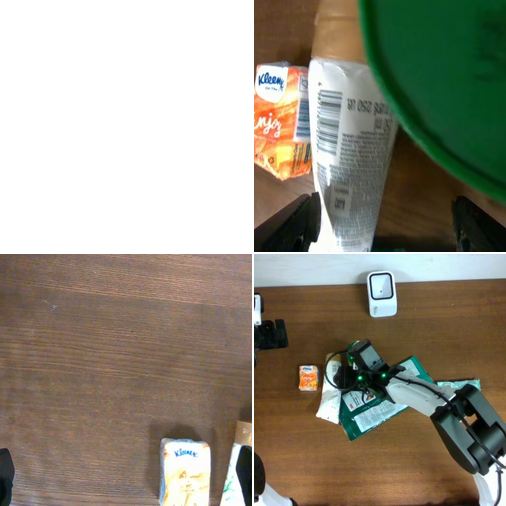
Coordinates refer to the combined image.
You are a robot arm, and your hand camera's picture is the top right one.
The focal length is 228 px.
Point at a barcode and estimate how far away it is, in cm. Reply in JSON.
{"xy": [327, 116], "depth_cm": 9.2}
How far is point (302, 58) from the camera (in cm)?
17.9
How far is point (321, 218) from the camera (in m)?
0.099
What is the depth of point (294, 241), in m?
0.074
